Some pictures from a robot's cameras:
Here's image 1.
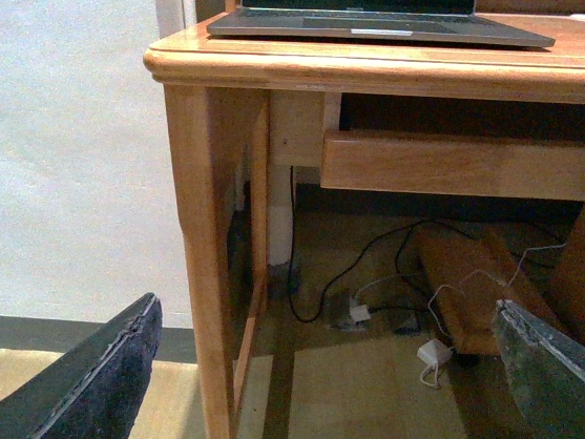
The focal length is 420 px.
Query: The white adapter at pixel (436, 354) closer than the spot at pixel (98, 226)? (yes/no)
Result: no
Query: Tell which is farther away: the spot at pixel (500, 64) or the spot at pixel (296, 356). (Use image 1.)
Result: the spot at pixel (296, 356)
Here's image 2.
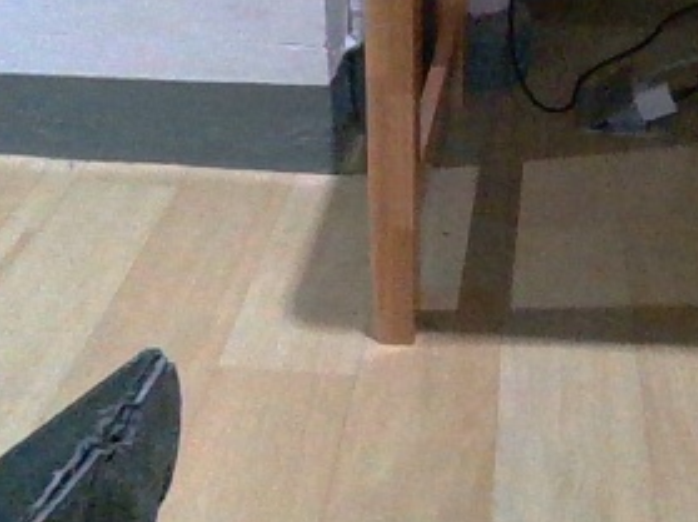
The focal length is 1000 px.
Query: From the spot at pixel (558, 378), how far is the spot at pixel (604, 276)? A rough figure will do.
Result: 16 cm
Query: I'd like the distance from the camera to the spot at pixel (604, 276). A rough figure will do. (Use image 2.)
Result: 95 cm
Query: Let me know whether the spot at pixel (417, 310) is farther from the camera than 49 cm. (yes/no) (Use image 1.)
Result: yes
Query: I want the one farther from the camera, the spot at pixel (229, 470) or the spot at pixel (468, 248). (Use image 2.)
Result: the spot at pixel (468, 248)
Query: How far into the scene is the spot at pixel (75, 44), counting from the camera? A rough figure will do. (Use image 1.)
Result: 59 cm
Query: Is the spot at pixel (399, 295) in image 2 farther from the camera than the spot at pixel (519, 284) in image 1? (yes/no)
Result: no
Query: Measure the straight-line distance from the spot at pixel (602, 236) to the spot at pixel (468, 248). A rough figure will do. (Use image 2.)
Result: 14 cm
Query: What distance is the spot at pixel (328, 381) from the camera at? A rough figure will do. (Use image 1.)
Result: 91 cm
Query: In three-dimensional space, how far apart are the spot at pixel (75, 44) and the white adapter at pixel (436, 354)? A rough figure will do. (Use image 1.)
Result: 92 cm
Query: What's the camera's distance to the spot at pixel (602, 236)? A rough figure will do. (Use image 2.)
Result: 100 cm
